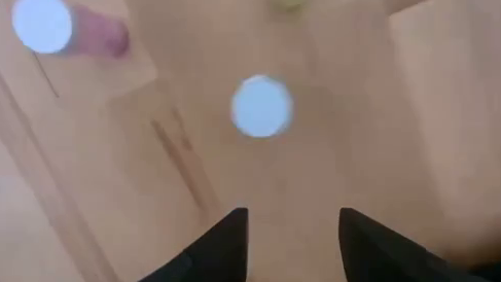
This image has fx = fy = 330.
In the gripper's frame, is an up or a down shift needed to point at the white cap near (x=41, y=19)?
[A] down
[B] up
[B] up
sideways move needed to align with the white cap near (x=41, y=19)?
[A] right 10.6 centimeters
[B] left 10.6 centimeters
[B] left 10.6 centimeters
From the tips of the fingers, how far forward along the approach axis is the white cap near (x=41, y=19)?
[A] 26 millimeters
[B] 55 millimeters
[B] 55 millimeters
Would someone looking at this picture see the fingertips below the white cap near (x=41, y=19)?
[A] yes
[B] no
[A] yes
